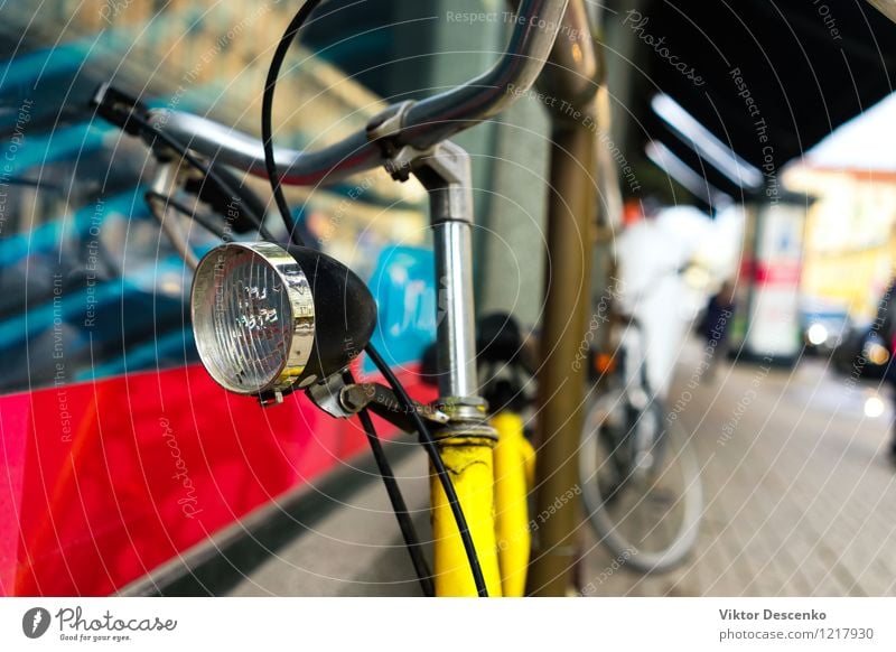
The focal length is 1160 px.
the chrome headlamp housing near [278, 316]-the yellow bicycle frame closer to camera: the chrome headlamp housing
the chrome headlamp housing near [278, 316] width across: 7.0 cm
the chrome headlamp housing near [278, 316]–the yellow bicycle frame near [484, 510] distance: 18.4 cm
